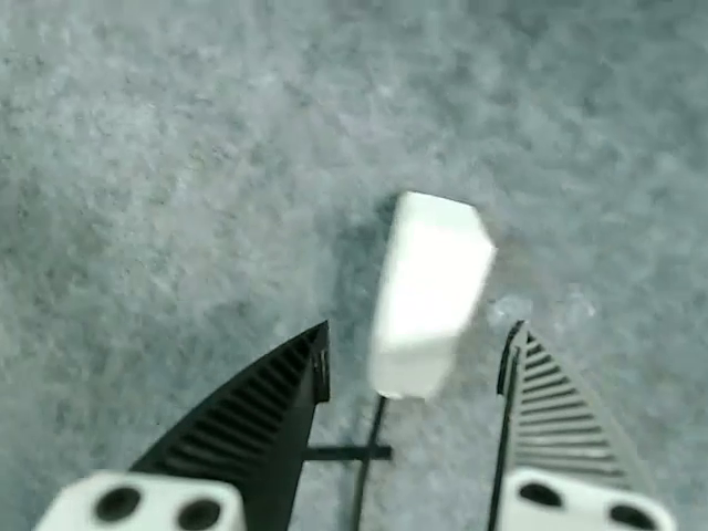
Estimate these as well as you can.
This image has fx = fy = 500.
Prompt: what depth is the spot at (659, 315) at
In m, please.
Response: The depth is 0.144 m.

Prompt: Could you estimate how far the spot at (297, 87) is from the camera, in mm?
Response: Approximately 135 mm.

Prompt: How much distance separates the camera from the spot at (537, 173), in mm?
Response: Somewhere near 135 mm.

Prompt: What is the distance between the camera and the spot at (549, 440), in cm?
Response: Depth: 8.5 cm.

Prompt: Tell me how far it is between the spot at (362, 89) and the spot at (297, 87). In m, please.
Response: roughly 0.018 m

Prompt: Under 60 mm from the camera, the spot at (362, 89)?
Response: no

